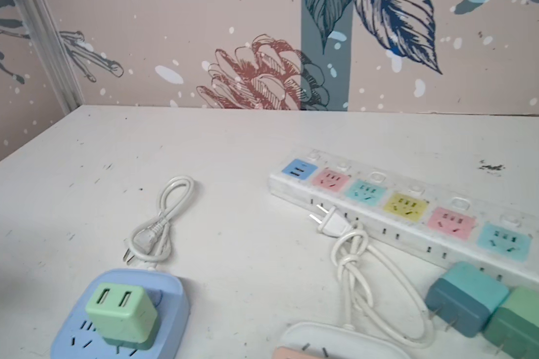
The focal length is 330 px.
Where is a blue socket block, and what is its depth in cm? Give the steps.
Position in the image: (464, 299)
Opposite edges: (446, 321), (483, 273)
Span in the image = sqrt((483 - 446)^2 + (321 - 273)^2) = 61 px
True span ≈ 5.0 cm
Depth = focal length * true span / span in the image = 330 * 5.0 / 61 = 27.0 cm
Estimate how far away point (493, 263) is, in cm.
27.7
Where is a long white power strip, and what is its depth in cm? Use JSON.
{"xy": [441, 225], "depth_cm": 31.3}
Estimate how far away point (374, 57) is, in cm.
55.7
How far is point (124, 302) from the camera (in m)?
0.239
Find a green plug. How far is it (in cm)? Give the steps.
Position in the image: (122, 313)
Opposite edges: (87, 312), (158, 319)
Span in the image = sqrt((158 - 87)^2 + (319 - 312)^2) = 71 px
True span ≈ 5.2 cm
Depth = focal length * true span / span in the image = 330 * 5.2 / 71 = 24.2 cm
